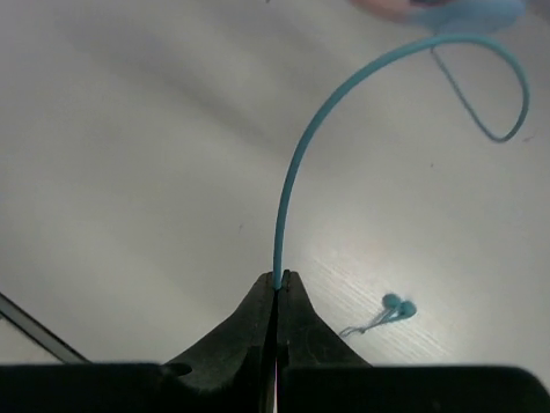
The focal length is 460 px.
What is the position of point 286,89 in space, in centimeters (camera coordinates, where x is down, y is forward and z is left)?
(-13.6, 54.1, -1.4)

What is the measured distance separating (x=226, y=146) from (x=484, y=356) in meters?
0.358

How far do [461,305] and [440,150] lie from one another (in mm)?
184

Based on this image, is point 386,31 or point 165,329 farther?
point 386,31

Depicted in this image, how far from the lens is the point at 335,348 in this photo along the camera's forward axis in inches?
3.33

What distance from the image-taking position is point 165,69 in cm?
52.7

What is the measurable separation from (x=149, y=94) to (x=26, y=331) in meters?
0.272

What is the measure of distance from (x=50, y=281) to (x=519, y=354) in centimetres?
48.6

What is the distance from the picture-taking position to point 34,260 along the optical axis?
44.2 cm

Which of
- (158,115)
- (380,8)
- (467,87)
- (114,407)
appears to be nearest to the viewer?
(114,407)

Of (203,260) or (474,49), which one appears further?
(474,49)

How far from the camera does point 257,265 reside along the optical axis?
1.541 ft

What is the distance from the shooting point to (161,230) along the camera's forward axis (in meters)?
0.468

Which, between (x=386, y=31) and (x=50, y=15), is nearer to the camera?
(x=50, y=15)

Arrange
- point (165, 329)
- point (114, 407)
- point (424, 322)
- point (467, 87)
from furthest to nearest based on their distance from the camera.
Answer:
point (467, 87)
point (424, 322)
point (165, 329)
point (114, 407)

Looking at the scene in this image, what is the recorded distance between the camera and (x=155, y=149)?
0.495 metres

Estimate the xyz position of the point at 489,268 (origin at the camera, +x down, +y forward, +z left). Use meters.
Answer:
(0.070, 0.501, -0.241)

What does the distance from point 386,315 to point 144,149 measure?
0.309 m

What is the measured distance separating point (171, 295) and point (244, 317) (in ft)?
1.196

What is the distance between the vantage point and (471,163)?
54.3 cm

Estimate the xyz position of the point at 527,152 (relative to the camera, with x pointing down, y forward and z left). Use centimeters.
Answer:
(-6.8, 55.9, -31.7)

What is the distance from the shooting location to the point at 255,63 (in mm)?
547

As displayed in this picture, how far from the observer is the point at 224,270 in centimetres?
46.4
